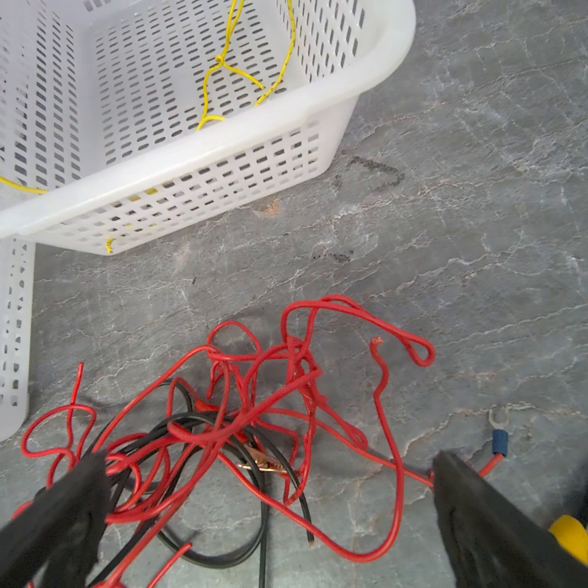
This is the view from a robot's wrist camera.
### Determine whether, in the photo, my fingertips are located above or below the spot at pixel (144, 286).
Below

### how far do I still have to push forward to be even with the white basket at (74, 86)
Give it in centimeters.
29.5 centimeters

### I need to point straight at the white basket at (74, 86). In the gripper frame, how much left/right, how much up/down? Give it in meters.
Left 0.181 meters / up 0.102 meters

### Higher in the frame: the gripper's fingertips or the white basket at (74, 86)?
The white basket at (74, 86)

